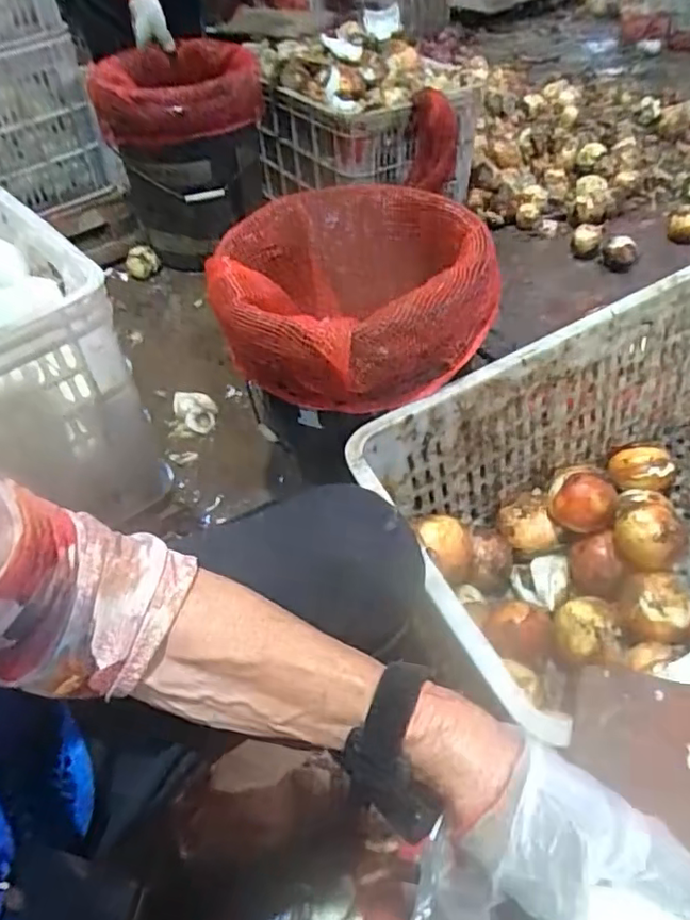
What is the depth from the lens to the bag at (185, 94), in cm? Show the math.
Edge pixels: (93, 109), (259, 73)
Real size across the line of sight ≈ 34.1 cm
Size in the image = √((259 - 93)² + (109 - 73)²) = 170 px
Focal length ≈ 650 px
Depth = focal length × real size / size in the image = 650 × 34.1 / 170 = 130.4 cm
